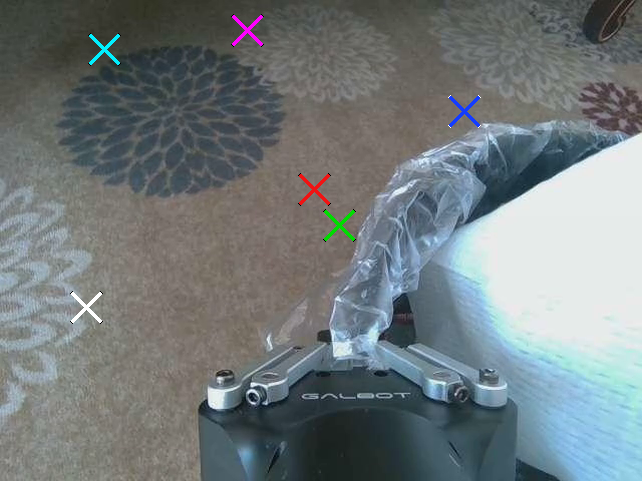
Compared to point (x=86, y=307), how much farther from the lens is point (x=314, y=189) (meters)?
Something like 0.140 meters.
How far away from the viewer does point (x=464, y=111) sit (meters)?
Estimated at 0.786 meters.
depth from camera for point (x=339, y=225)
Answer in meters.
Around 0.614 meters.
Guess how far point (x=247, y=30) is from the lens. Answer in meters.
Looks like 0.831 meters.
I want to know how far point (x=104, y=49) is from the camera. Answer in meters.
Estimated at 0.749 meters.
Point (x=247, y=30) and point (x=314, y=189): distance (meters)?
They're about 0.437 meters apart.
